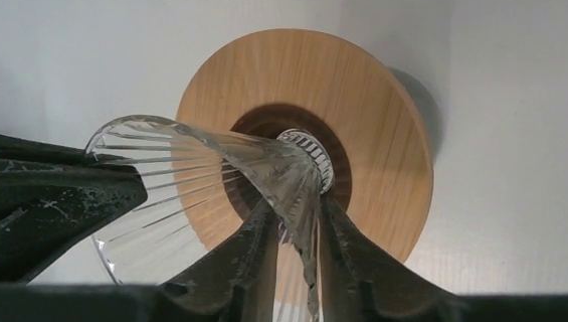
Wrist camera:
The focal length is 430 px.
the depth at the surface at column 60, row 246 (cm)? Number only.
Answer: 14.7
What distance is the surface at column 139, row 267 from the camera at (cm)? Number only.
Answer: 18.6
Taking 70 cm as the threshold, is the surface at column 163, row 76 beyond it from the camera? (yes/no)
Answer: no
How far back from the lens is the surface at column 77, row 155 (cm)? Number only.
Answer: 14.4
